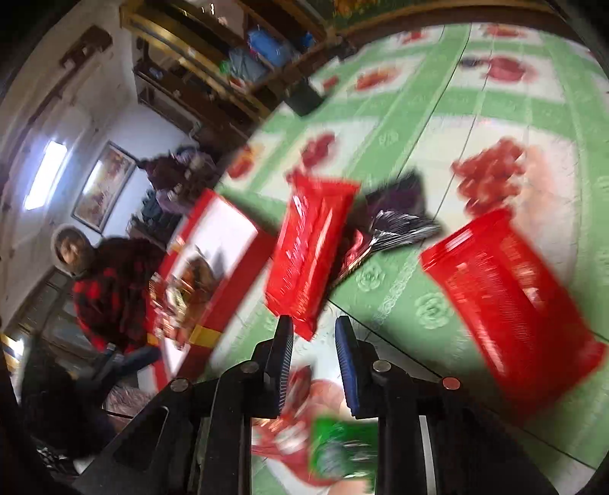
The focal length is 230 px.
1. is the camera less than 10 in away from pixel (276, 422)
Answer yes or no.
Yes.
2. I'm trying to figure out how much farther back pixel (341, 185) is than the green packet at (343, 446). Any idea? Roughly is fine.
2 in.
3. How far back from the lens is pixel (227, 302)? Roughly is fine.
8 in.
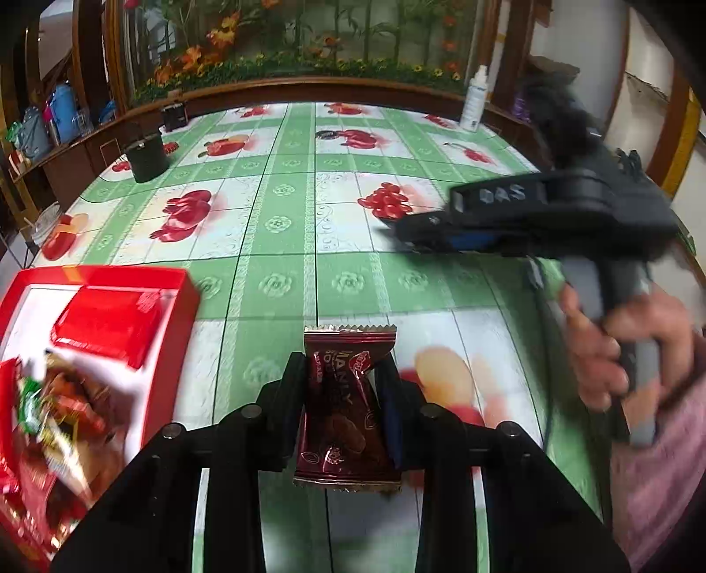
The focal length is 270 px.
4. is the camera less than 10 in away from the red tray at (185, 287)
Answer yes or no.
Yes.
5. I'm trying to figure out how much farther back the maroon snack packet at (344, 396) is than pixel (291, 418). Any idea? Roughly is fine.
1 in.
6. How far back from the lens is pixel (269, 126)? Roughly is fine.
16 in.
